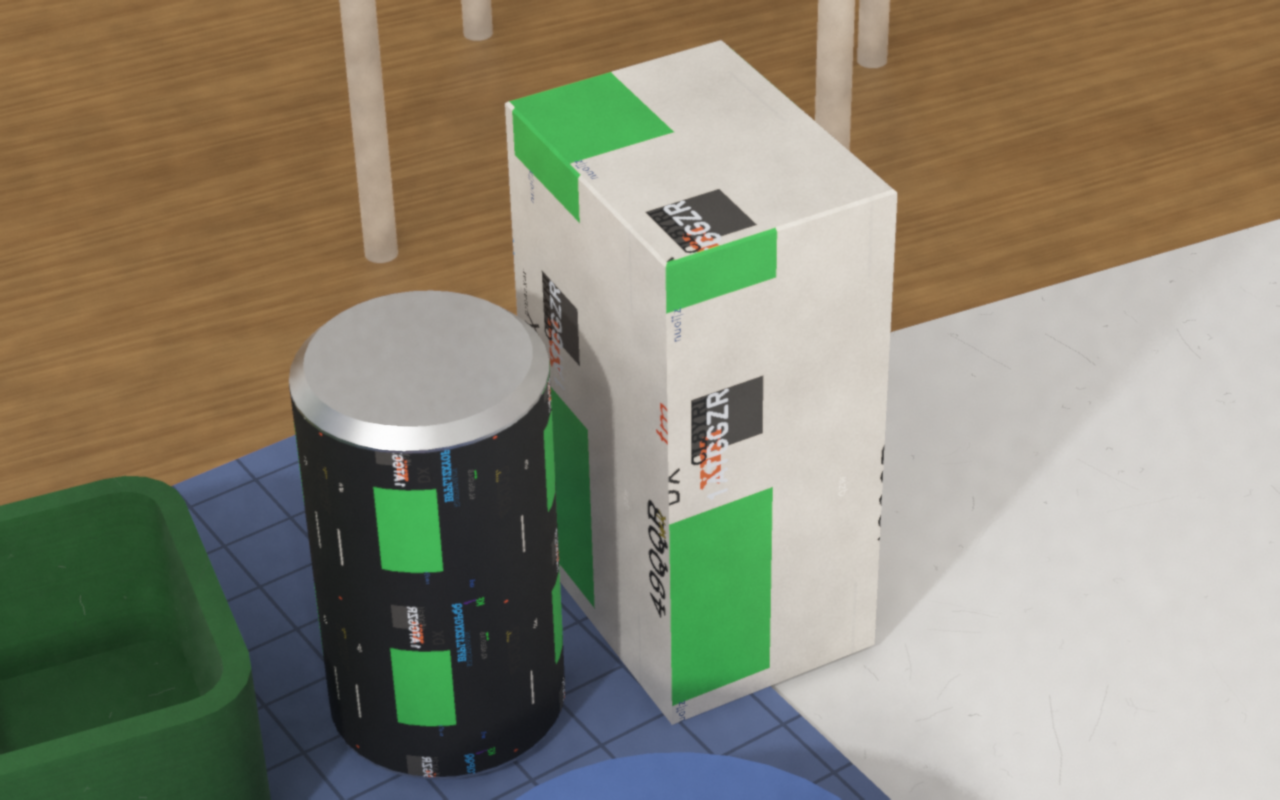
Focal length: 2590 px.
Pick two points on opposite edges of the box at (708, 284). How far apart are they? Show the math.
True size: about 18.1 cm
Edge pixels: (695, 48), (732, 700)
Size in pixels = sqrt((732 - 695)^2 + (700 - 48)^2) = 653 px
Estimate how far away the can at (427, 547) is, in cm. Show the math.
True size: about 13.3 cm
Edge pixels: (415, 291), (439, 778)
Size in pixels = sqrt((439 - 415)^2 + (778 - 291)^2) = 488 px
Depth = focal length * true size / size in pixels = 2590 * 13.3 / 488 = 70.6 cm
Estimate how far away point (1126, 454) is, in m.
0.815
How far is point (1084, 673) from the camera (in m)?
0.736
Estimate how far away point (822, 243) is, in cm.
64.7
